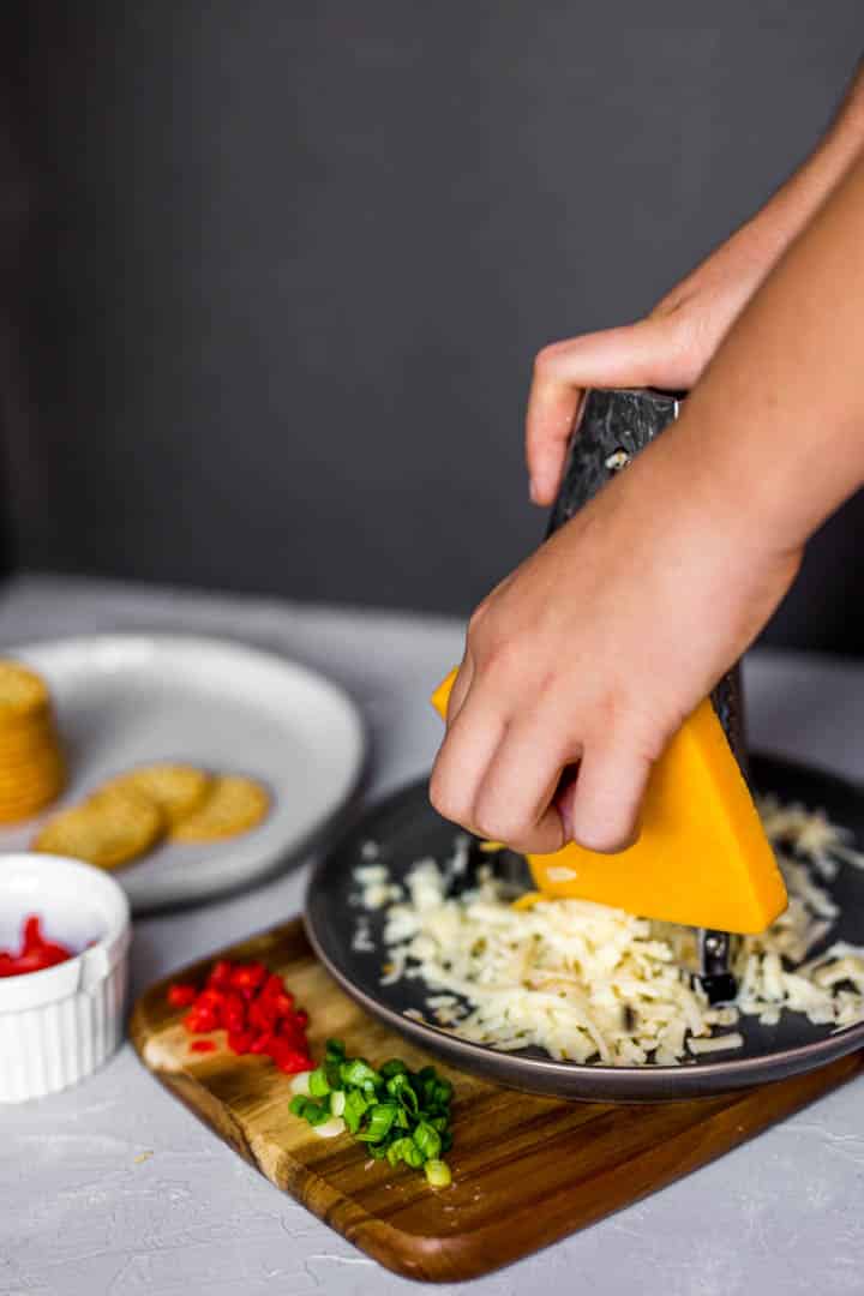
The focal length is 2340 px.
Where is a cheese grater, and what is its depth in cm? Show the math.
Location: (583, 477)
Edges: (604, 394), (733, 995)
Span in pixels = √((733 - 604)² + (995 - 394)²) = 615 px
Real span ≈ 18.8 cm
Depth = focal length × real span / span in pixels = 2340 × 18.8 / 615 = 71.5 cm
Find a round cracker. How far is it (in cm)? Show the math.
Location: (103, 828)
Edges: (33, 843), (162, 819)
Span in pixels = √((162 - 33)² + (843 - 819)²) = 131 px
Real span ≈ 4.9 cm
Depth = focal length × real span / span in pixels = 2340 × 4.9 / 131 = 87.5 cm
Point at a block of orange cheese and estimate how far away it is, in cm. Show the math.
Location: (681, 843)
Edges: (435, 706), (777, 863)
Span in pixels = √((777 - 435)² + (863 - 706)²) = 376 px
Real span ≈ 11.0 cm
Depth = focal length × real span / span in pixels = 2340 × 11.0 / 376 = 68.5 cm
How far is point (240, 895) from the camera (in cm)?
85.1
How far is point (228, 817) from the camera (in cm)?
89.3
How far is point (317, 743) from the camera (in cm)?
96.1
